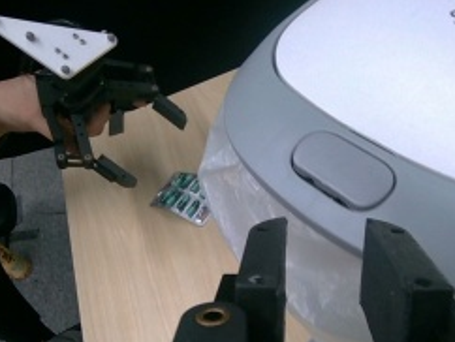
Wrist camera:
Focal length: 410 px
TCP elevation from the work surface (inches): 10
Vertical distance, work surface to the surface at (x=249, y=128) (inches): 10
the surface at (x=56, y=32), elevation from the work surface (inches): 8
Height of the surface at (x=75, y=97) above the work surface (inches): 6
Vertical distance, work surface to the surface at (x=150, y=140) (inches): 0
